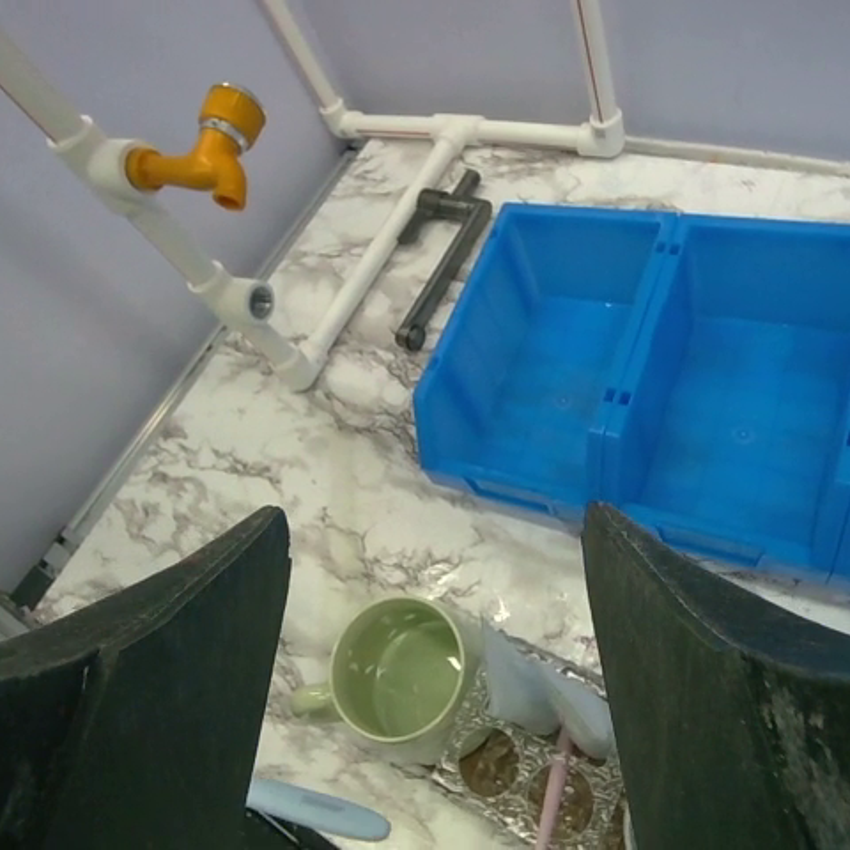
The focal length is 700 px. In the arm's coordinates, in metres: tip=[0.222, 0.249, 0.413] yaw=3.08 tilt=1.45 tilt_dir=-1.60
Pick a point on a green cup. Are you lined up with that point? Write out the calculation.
Green cup: pixel (408, 656)
Going straight down, the gripper lands at: (634, 764)
Gap right in the image ~ -0.150 m
Gap up in the image ~ 0.078 m
Image right, in the arm's axes = (cos(yaw), sin(yaw)) = (cos(3.08), sin(3.08)) = (-0.998, 0.062)
Image up, in the arm's axes = (-sin(yaw), cos(yaw)) = (-0.062, -0.998)
Move = gap right * image right + gap up * image up = -0.150 * (-0.998, 0.062) + 0.078 * (-0.062, -0.998) = (0.145, -0.087) m
Goal = tip + move = (0.222, 0.249) + (0.145, -0.087) = (0.367, 0.162) m
Distance to move = sqrt(0.145**2 + (-0.087)**2) = 0.169 m
Lined up (within 0.02 m)? 0.169 >= 0.02, so no
